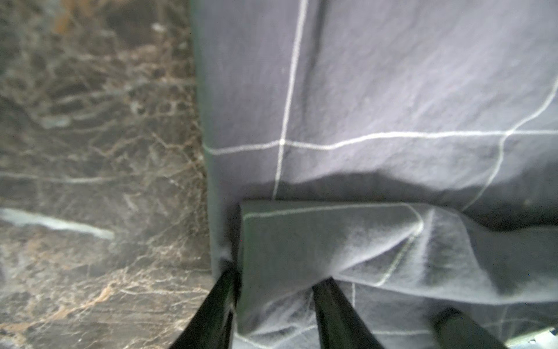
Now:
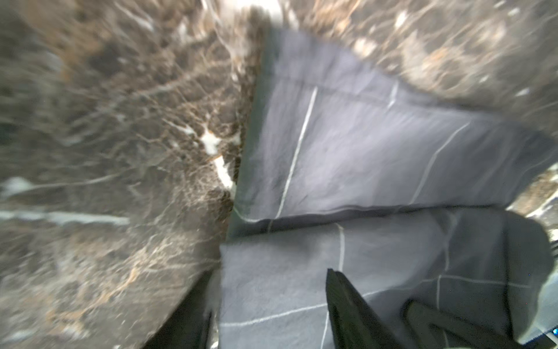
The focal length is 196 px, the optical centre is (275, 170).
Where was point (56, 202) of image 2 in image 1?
[16, 197]
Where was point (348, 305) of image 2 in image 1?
on the gripper
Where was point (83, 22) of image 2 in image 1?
out of view
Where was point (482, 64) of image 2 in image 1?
out of view
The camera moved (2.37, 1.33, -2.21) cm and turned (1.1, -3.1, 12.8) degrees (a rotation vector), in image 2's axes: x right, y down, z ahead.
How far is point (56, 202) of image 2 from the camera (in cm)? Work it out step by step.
Match in image 1: (16, 197)
Lens distortion: small
Corrected for the turn = (16, 197) rotated by (-1.1, 3.1, -12.8) degrees = (54, 251)
Parallax in y = 251 - 202 = 49 px
Pixels from centre = 251 - 170 = 81 px
Depth = (focal length · move down - pixels from centre · move ahead) / parallax = (196 · 1.33 - 81 · (-2.21)) / 49 = (260.68 - (-179.01)) / 49 = 439.69 / 49 = 9.0 cm
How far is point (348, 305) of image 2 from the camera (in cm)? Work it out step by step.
Match in image 1: it moves with the camera, so can't triangulate
Estimated depth ≈ 7.3 cm
